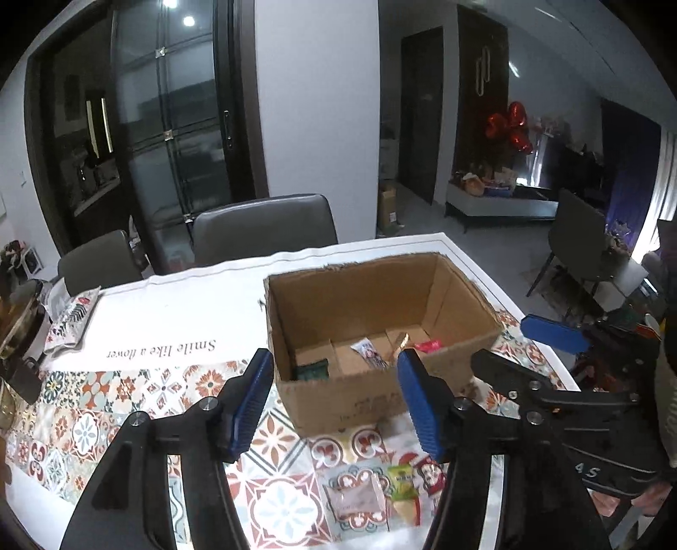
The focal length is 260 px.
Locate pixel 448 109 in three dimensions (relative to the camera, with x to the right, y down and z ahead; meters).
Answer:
(1.088, -1.709, 1.891)

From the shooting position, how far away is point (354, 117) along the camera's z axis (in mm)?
1082

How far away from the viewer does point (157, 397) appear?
12.44 inches

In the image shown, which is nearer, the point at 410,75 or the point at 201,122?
the point at 201,122

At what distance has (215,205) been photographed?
4.299ft

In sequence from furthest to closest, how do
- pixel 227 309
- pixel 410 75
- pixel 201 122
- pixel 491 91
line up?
pixel 410 75 → pixel 491 91 → pixel 201 122 → pixel 227 309

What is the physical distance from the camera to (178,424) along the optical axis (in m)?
0.07

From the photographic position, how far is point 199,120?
0.98 meters

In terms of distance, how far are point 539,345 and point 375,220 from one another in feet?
4.05

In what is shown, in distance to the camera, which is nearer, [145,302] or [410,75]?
[145,302]

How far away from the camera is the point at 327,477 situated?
0.25 m

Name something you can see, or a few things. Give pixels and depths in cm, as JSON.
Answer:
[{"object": "cardboard box", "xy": [381, 334], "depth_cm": 40.4}, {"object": "table", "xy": [178, 305], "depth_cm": 48.1}]

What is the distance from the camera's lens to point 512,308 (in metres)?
0.44

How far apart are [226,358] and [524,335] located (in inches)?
15.77

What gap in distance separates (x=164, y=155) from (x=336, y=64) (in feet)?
3.23

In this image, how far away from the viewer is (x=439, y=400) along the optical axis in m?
0.08

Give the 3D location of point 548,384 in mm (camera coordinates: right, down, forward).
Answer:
(97, 44, 82)

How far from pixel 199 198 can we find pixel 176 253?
0.41m
